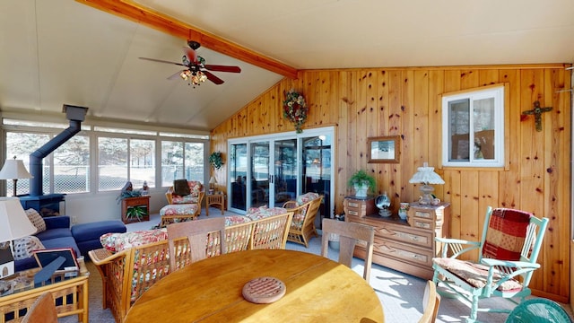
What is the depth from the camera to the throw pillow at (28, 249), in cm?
237.5
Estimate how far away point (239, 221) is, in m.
2.518
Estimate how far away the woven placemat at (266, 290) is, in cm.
122.5
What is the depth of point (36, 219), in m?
3.406
